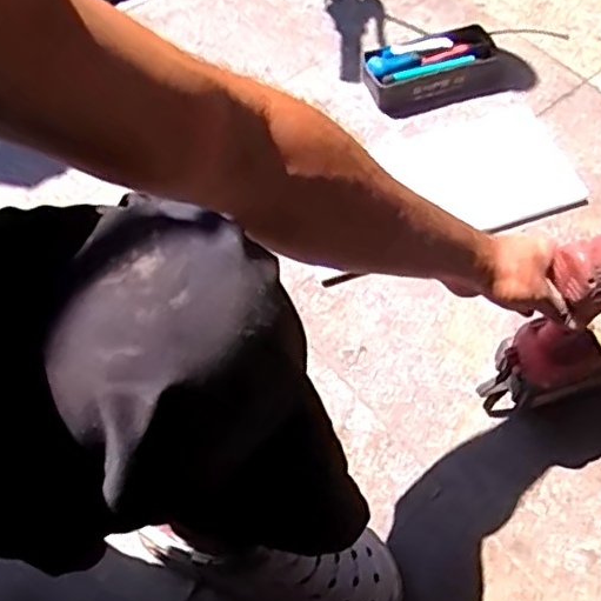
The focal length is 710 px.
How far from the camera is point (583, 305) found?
2.049ft

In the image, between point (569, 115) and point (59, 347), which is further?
point (569, 115)

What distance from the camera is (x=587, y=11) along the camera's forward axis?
45.24 inches

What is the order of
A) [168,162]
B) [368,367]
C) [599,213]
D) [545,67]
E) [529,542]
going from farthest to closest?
[545,67] > [599,213] > [368,367] > [529,542] > [168,162]

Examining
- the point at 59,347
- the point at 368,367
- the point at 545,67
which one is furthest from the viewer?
the point at 545,67

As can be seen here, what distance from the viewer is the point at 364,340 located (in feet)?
2.78

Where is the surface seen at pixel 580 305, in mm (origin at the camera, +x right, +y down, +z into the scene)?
(254, 4, 628)

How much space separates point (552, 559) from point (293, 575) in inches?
10.57

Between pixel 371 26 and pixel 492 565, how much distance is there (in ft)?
2.65

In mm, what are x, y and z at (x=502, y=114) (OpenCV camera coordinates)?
(294, -271, 1013)

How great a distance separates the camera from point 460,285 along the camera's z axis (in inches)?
24.40

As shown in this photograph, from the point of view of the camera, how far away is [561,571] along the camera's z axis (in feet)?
2.30

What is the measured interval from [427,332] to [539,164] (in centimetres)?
31.6

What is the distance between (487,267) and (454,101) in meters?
0.52

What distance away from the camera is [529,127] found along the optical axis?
99.8 centimetres

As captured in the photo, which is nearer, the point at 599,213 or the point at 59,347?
the point at 59,347

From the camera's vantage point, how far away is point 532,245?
62.4cm

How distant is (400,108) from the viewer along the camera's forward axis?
3.337 feet

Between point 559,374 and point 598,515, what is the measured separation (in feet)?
0.50

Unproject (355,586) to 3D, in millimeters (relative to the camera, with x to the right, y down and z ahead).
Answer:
(51, 261, 654)

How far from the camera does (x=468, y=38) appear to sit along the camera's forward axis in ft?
3.39

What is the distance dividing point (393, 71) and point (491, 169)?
0.20 m

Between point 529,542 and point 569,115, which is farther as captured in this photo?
point 569,115
